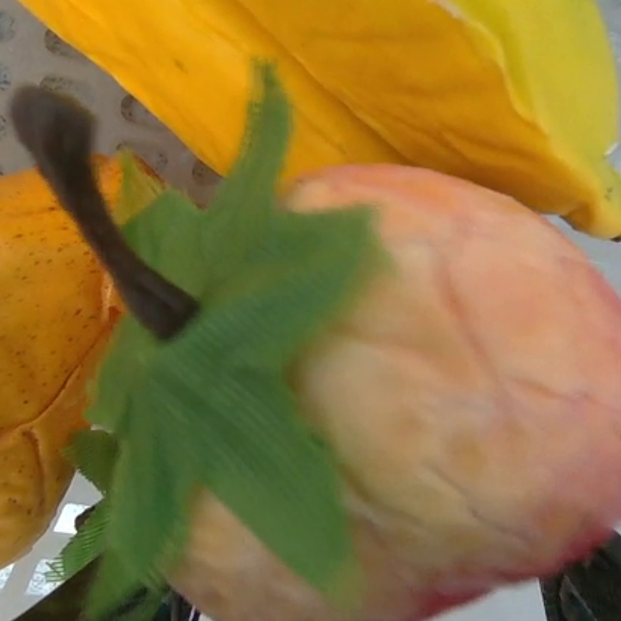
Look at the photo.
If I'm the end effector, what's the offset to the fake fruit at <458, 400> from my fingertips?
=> Shift 0.010 meters right, 0.033 meters up and 0.013 meters back.
